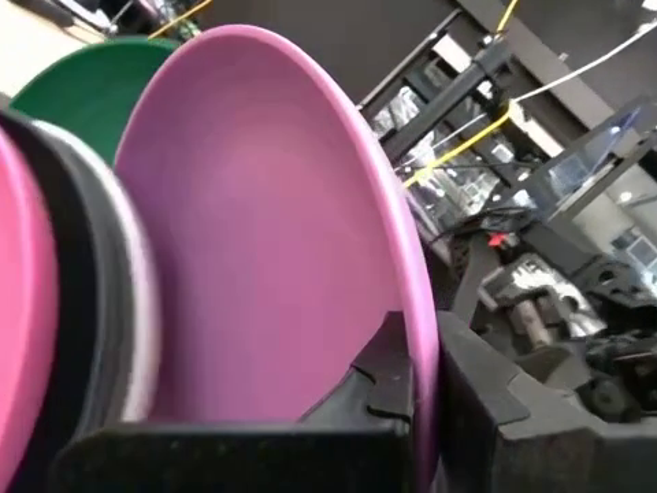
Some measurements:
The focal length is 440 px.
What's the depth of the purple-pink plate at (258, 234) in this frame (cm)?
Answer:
15.8cm
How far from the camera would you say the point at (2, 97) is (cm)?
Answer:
58.1cm
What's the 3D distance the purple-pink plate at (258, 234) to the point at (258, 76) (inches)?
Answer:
2.0in
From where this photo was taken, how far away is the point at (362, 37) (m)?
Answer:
3.339m
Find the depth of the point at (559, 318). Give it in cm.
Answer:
33.5cm
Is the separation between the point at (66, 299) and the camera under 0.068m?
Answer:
Nope
